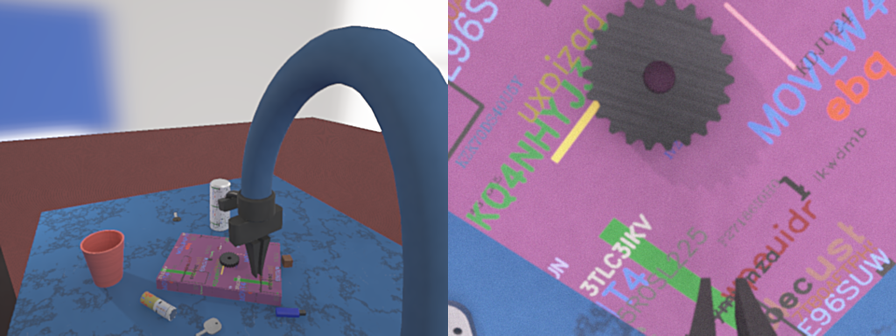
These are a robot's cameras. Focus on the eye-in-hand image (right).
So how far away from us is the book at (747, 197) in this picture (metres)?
0.128 metres
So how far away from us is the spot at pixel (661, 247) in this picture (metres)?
0.133 metres
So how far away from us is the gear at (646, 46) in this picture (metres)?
0.106 metres
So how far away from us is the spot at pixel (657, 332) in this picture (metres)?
0.142 metres
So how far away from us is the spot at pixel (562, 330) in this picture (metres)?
0.170 metres
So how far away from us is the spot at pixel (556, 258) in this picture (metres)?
0.133 metres
